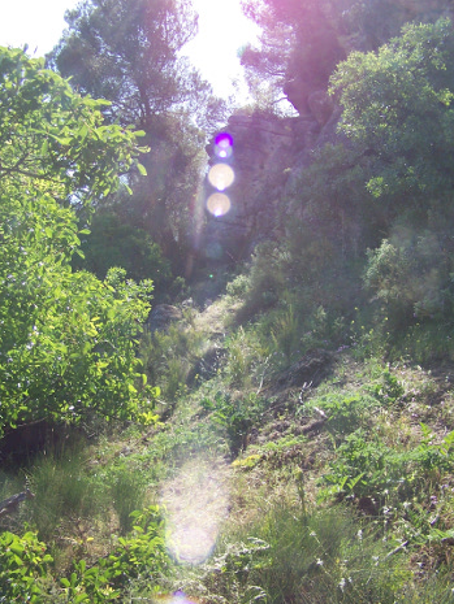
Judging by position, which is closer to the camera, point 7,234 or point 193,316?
point 7,234

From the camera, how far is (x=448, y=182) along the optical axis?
34.5 ft

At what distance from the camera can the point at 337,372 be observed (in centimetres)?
765

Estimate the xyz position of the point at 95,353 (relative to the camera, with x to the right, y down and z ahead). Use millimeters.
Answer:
(-1019, 404, 4628)

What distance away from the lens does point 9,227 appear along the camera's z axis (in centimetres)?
385

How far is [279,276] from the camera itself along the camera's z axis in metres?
12.7

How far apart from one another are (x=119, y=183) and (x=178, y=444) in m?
3.82

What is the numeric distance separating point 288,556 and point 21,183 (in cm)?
294

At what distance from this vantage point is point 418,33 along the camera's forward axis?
1162 cm

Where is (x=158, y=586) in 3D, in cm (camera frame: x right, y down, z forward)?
(-42, 174, 360)

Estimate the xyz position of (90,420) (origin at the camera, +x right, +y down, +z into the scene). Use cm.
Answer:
(-178, 154, 773)

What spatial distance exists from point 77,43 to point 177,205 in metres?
7.23

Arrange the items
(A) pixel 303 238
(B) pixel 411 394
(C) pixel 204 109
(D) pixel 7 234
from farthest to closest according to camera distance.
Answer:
1. (C) pixel 204 109
2. (A) pixel 303 238
3. (B) pixel 411 394
4. (D) pixel 7 234

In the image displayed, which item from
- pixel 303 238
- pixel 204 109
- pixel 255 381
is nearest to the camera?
pixel 255 381

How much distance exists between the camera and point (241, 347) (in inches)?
394

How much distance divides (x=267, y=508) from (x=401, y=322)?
4.62 metres

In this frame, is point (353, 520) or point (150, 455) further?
point (150, 455)

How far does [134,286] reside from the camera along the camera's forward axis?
6.48 meters

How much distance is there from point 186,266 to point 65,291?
50.8 ft

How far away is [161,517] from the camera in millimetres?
4615

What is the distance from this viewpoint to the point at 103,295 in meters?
4.95

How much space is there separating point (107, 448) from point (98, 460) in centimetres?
28
